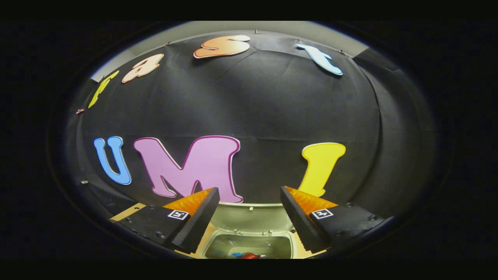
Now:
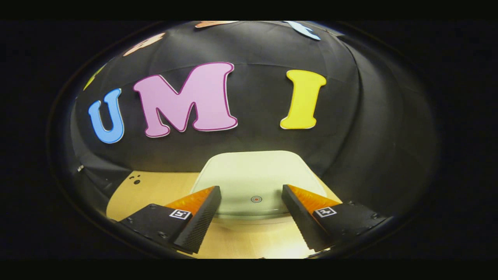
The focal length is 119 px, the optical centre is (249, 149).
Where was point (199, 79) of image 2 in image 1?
[200, 156]
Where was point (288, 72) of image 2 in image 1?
[304, 150]
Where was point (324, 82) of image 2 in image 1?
[343, 152]
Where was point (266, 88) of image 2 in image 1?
[276, 171]
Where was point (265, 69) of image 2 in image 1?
[277, 148]
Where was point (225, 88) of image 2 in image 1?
[230, 172]
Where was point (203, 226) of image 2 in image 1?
on the gripper
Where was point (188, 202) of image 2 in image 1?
on the gripper
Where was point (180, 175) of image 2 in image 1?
hidden
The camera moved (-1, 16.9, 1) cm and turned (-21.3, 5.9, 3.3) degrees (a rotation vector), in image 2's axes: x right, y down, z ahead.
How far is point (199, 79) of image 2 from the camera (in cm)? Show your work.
Same point in image 1: (200, 156)
Lens distortion: too large to triangulate
Depth ≈ 27.2 cm
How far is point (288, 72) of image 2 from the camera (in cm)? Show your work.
Same point in image 1: (304, 150)
Lens distortion: too large to triangulate
Depth ≈ 29.3 cm
